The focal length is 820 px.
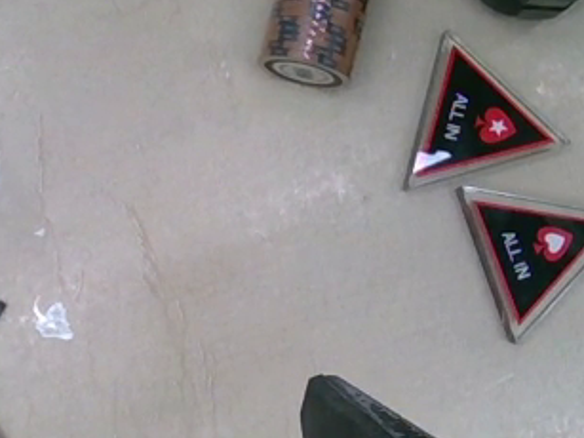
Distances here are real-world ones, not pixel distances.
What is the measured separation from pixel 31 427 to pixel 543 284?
0.762 feet

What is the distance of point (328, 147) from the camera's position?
376 millimetres

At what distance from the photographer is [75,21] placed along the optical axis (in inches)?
14.47

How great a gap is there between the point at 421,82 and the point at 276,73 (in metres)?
0.064

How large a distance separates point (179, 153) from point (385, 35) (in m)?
0.104

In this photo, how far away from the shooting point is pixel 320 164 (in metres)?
0.375

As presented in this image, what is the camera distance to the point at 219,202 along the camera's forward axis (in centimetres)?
37.0

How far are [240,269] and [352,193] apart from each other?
60mm

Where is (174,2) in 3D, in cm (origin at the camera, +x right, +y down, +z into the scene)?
(-5.4, -9.8, 37.2)

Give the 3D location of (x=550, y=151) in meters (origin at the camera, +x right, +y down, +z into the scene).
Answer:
(0.108, -0.029, 0.384)

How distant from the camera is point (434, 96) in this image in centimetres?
37.5

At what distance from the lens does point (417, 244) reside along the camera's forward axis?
0.378 m

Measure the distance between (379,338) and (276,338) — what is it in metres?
0.045

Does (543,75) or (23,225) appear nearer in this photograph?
(23,225)

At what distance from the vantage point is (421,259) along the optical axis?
37.8cm

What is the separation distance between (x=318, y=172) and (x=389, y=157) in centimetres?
3.1

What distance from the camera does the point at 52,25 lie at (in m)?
0.366

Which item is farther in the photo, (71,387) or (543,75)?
(543,75)

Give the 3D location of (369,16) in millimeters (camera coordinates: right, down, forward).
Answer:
(32, -89, 380)

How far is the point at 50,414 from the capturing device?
0.359m
